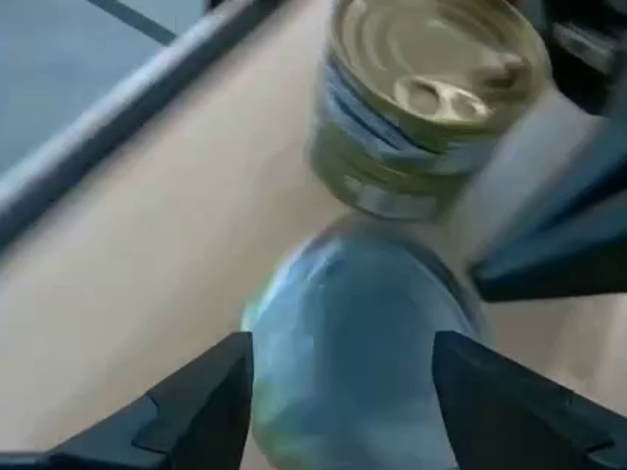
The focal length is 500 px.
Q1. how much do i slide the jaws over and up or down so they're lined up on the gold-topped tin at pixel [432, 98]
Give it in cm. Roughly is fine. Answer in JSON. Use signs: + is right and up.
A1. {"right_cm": 4, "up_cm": 5}

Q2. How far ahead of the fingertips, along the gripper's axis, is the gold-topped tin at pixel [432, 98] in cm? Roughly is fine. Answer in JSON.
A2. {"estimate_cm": 10}

